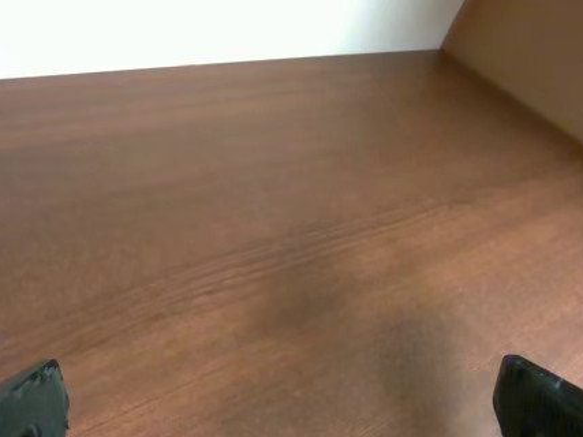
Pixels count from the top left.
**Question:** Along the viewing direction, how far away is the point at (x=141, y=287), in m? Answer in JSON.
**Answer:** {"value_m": 0.407}

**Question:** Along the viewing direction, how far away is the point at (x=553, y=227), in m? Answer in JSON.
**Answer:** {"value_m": 0.653}

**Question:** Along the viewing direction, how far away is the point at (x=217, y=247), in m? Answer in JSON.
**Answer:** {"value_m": 0.464}

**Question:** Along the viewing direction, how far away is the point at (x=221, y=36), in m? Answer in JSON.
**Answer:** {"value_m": 0.715}

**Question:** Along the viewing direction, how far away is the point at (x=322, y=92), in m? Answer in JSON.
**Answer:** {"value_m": 0.767}

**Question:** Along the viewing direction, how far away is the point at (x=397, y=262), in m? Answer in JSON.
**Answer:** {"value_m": 0.517}

